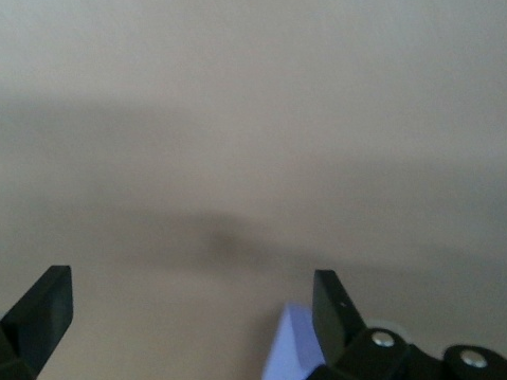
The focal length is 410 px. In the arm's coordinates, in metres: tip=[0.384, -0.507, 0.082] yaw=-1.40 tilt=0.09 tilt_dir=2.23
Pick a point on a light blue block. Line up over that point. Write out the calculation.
Light blue block: pixel (294, 357)
Spot straight below the gripper: (213, 216)
Gap right in the picture ~ 0.048 m
Gap up in the picture ~ -0.079 m
Picture right, in the arm's axes = (cos(yaw), sin(yaw)) = (cos(-1.40), sin(-1.40)) = (0.170, -0.985)
Picture up, in the arm's axes = (-sin(yaw), cos(yaw)) = (0.985, 0.170)
Move = gap right * picture right + gap up * picture up = 0.048 * (0.170, -0.985) + (-0.079) * (0.985, 0.170) = (-0.070, -0.061) m
New position = tip + move = (0.384, -0.507) + (-0.070, -0.061) = (0.314, -0.568) m
Distance to move = sqrt((-0.070)**2 + (-0.061)**2) = 0.093 m
Lined up to begin with (within 0.02 m)? 0.093 >= 0.02, so no
